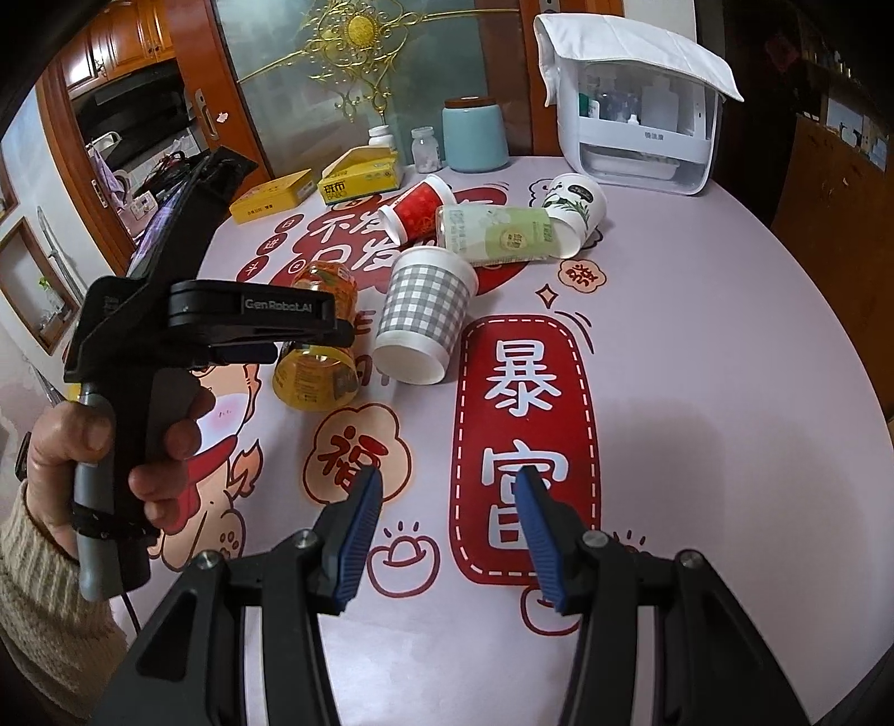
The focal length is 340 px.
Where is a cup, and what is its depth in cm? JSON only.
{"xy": [433, 286], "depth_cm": 22.9}
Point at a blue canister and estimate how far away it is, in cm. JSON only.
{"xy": [473, 119], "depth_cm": 42.4}
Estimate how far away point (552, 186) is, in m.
0.321
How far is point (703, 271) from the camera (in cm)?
29.7
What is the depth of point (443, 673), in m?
0.140
